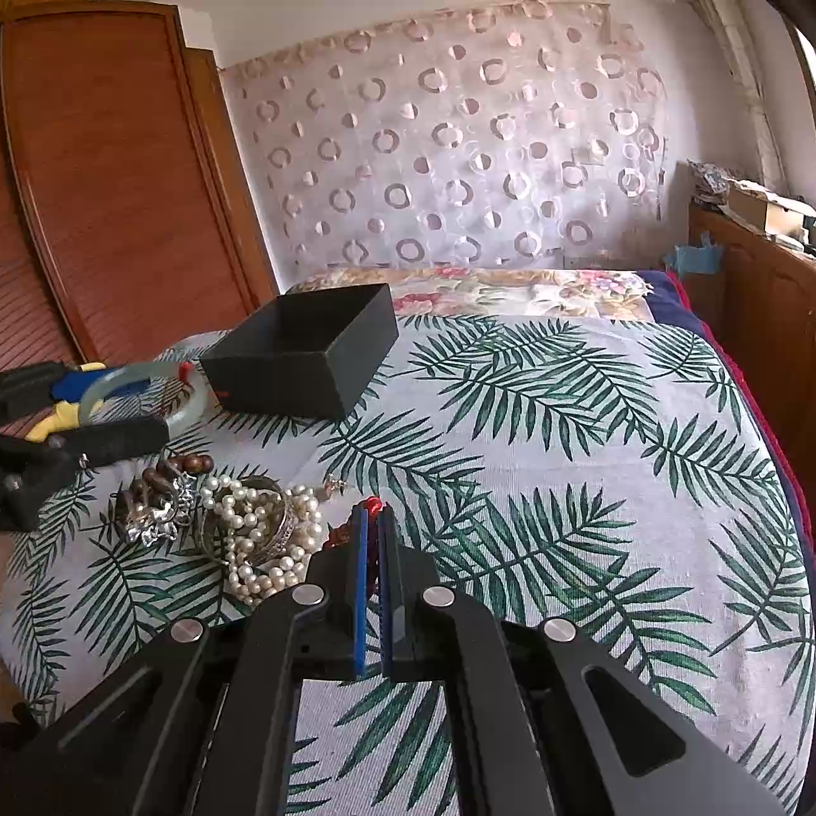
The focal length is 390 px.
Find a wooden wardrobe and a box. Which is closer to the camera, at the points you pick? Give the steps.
Wooden wardrobe: at (142, 213), depth: about 89.2 cm
Box: at (306, 355), depth: about 25.0 cm
Compare the depths: 25.0 < 89.2
Closer to the camera: box
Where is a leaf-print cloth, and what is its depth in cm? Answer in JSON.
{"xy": [588, 471], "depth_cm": 19.2}
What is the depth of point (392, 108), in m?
1.500
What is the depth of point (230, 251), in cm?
128.4
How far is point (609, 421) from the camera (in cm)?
21.6
